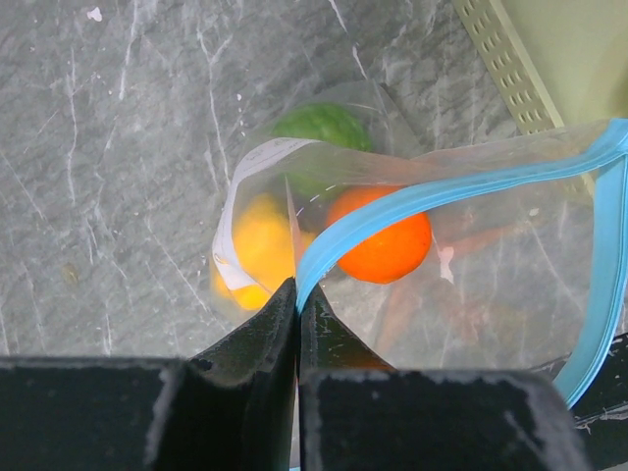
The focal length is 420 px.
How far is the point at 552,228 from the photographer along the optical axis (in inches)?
13.89

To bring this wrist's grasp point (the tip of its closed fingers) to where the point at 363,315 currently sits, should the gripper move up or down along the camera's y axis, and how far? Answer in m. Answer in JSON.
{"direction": "down", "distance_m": 0.053}

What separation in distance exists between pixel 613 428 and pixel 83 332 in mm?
498

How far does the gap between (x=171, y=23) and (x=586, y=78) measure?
335mm

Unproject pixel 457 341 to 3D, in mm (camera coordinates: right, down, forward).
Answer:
(129, 96, 377)

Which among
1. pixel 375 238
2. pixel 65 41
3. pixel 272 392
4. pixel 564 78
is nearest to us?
pixel 272 392

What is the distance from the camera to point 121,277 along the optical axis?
389mm

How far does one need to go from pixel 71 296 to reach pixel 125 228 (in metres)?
0.088

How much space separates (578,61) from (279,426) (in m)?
0.368

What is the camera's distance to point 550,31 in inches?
12.76

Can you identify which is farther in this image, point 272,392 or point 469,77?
point 469,77

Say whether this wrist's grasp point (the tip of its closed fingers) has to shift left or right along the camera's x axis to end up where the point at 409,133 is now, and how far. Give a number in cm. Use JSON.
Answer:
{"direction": "right", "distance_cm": 8.3}

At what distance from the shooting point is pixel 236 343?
0.290 feet

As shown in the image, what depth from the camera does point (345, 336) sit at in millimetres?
94

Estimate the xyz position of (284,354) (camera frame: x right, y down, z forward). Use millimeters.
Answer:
(-6, 25, 90)

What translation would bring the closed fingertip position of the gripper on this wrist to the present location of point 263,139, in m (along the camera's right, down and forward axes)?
(-0.038, -0.099, 0.207)

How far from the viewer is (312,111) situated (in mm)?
304

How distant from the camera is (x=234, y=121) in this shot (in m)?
0.357

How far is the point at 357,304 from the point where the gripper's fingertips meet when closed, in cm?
23.6

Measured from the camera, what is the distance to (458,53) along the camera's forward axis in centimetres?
33.4

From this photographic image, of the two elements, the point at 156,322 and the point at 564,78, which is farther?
the point at 156,322

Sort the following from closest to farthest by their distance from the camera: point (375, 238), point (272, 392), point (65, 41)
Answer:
point (272, 392) < point (375, 238) < point (65, 41)

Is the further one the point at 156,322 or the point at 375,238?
the point at 156,322

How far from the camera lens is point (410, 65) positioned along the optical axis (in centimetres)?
33.8

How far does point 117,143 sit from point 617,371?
48.4cm

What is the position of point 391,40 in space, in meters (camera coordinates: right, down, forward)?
(0.061, -0.155, 0.336)

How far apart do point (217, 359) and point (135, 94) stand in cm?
34.0
